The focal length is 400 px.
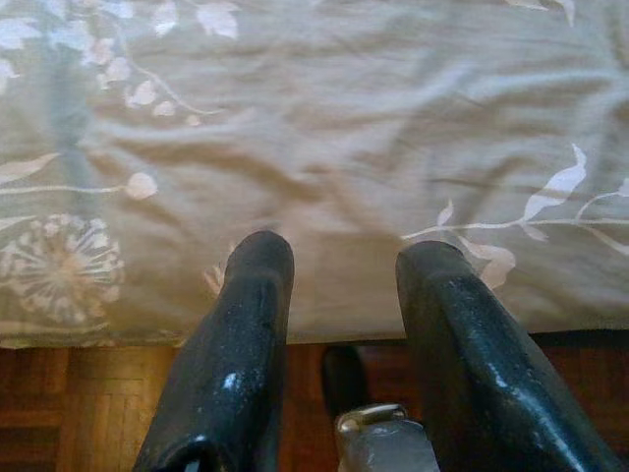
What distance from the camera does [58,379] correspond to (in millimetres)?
729

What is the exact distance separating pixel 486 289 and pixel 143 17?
343 millimetres

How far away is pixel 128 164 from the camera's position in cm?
28.7

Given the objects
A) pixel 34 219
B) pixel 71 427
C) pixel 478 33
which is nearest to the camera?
pixel 34 219

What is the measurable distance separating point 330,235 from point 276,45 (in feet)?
0.51

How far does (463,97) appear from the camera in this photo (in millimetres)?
302

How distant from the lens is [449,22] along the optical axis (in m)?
0.32

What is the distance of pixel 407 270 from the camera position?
0.320 ft

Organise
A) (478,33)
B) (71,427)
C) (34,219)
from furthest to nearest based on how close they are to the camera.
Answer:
(71,427), (478,33), (34,219)

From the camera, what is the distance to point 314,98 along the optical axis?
0.979 ft

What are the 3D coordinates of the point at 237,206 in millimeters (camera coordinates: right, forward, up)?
(-56, 283, 21)

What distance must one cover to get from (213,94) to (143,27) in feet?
0.27

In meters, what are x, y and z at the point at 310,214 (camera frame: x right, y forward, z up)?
(-0.004, 0.283, 0.015)

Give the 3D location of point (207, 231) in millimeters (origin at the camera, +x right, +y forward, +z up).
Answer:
(-76, 281, 3)

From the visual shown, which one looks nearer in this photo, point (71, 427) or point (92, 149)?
point (92, 149)

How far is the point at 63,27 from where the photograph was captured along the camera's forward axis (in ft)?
1.01

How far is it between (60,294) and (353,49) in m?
0.28

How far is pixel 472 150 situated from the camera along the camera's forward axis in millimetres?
294

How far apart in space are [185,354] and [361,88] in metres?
0.28

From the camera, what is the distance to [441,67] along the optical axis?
308 millimetres

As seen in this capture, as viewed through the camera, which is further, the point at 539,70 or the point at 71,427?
the point at 71,427

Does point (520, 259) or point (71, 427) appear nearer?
point (520, 259)

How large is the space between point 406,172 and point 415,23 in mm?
128
